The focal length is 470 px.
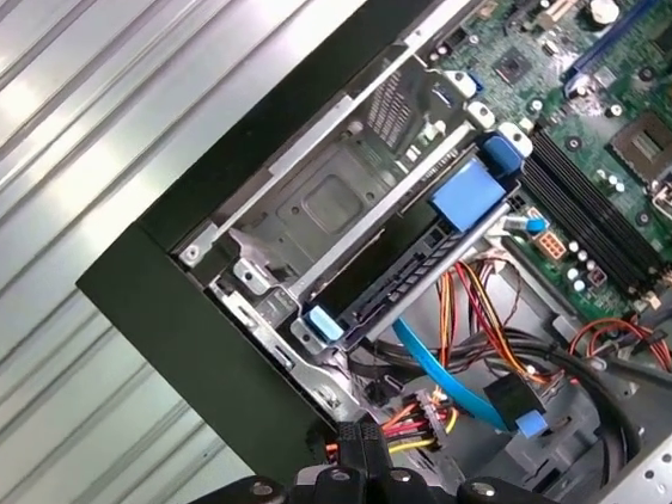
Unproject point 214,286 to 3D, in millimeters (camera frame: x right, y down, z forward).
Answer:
(-50, 14, 194)

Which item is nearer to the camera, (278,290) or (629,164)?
(278,290)

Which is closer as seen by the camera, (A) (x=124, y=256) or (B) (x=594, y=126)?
(A) (x=124, y=256)

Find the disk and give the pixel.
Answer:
(427, 250)

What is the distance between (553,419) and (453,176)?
194 mm

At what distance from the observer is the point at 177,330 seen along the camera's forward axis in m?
0.188

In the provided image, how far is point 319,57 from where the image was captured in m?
0.189

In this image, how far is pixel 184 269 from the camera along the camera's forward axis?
0.191 meters

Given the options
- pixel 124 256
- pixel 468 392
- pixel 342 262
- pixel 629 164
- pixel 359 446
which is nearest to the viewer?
pixel 359 446

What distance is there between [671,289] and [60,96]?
492 mm

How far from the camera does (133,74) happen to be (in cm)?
36.6

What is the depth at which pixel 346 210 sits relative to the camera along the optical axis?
14.25 inches

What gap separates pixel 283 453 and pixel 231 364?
0.041 meters

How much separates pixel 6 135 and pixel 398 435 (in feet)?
1.216

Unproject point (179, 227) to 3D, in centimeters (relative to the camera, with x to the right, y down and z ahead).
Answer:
(-6.2, -1.0, 18.8)

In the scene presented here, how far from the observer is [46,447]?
1.177 feet

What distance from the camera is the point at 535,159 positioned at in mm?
346

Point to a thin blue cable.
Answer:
(443,379)

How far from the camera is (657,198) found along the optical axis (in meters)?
0.345
